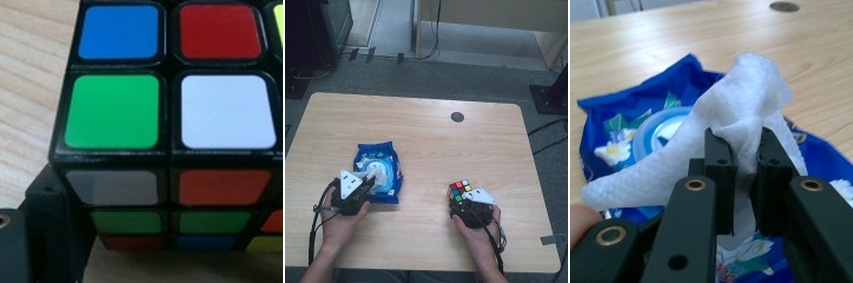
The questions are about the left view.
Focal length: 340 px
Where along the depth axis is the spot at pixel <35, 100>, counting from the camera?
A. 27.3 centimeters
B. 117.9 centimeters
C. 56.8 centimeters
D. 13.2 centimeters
D.
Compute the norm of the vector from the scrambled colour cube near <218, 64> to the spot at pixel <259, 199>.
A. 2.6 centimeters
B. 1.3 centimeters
A.
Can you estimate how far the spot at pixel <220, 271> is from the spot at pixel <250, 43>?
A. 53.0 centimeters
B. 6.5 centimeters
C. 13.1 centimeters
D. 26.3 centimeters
B.
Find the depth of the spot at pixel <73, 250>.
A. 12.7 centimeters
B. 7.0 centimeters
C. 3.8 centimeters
B.
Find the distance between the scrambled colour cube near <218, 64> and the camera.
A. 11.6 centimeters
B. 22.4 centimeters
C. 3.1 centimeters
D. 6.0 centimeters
D.
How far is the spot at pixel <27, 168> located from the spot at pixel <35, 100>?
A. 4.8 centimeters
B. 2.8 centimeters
B.
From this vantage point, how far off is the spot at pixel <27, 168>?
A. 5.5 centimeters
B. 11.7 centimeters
B.
